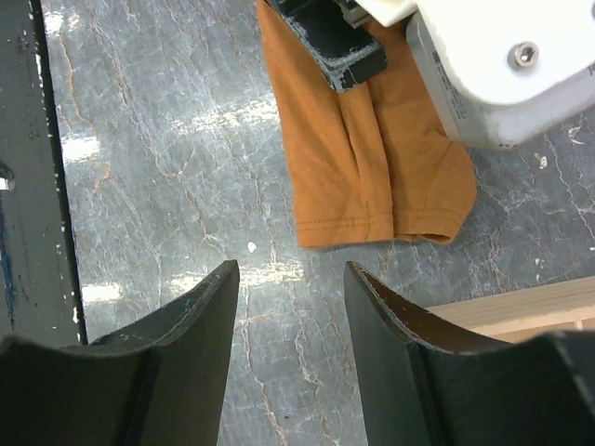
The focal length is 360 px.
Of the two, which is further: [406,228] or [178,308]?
[406,228]

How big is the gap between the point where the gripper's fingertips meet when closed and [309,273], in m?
0.114

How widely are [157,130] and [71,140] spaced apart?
0.077 metres

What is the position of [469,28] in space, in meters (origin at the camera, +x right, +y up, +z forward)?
(0.040, 0.045, 0.083)

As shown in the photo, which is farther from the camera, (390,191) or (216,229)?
(216,229)

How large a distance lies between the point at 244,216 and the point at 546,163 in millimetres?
204

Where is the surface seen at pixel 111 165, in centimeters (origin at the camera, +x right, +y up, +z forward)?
(-14.5, 4.6, 28.4)

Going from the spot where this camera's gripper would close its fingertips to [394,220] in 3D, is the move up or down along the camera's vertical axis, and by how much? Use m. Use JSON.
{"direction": "up", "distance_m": 0.023}

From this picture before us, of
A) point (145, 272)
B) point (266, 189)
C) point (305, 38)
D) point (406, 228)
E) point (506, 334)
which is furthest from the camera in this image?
point (145, 272)

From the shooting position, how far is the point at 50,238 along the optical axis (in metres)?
0.297

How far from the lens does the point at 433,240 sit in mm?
230

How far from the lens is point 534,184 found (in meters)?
0.234

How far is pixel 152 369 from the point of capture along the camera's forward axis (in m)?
0.061

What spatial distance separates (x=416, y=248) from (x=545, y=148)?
0.103 m

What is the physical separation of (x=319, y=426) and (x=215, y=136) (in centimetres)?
22.8

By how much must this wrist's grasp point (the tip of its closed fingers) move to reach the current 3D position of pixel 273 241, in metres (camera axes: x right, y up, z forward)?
(-0.014, 0.008, 0.116)

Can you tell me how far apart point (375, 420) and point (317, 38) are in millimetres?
131

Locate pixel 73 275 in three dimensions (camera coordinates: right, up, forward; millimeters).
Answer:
(-182, -42, 295)

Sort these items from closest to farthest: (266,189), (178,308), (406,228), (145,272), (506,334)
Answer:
(178,308), (506,334), (406,228), (266,189), (145,272)

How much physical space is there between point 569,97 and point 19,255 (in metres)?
0.372

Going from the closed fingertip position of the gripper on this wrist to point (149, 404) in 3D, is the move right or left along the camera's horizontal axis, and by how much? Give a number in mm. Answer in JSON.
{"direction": "left", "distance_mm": 22}

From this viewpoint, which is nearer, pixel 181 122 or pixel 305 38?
pixel 305 38

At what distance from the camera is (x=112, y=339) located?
0.076 m

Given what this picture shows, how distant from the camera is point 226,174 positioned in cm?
26.9

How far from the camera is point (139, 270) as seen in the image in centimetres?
28.5

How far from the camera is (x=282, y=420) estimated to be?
27.2cm

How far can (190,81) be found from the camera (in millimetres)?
269
